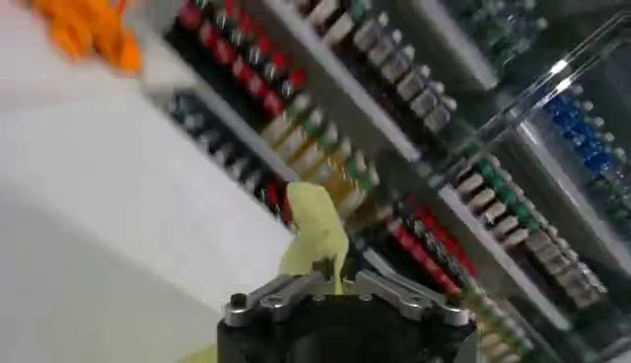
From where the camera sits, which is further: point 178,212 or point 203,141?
point 203,141

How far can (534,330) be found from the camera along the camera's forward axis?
56.13 inches

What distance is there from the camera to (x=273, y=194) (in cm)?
119.1

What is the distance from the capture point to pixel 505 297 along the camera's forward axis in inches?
64.93

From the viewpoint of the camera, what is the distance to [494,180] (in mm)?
1182

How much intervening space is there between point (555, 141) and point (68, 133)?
1404 millimetres

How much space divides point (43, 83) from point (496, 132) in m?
1.058

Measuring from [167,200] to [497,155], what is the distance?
1348 millimetres

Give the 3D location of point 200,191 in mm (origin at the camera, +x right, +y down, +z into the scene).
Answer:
(-175, 9, 492)

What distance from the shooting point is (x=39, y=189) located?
294 mm

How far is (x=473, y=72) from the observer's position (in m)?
1.069

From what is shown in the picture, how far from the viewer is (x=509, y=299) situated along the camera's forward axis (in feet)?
5.345

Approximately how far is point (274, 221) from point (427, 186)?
0.607 meters

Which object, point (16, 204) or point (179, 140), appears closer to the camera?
point (16, 204)

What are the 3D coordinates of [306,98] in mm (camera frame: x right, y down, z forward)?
(-37, -317, 1179)

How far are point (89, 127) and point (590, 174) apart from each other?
4.979 ft

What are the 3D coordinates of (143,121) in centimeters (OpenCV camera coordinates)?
(-26.7, -9.8, 49.9)

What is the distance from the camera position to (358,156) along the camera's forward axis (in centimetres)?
118.7

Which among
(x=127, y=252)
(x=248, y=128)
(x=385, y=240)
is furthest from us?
(x=385, y=240)

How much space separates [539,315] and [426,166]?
3.330 feet

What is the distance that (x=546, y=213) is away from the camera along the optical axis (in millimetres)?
1496

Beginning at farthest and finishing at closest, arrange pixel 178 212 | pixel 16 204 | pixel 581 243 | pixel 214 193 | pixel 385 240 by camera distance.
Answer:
pixel 581 243
pixel 385 240
pixel 214 193
pixel 178 212
pixel 16 204

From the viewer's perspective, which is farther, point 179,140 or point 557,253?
point 557,253
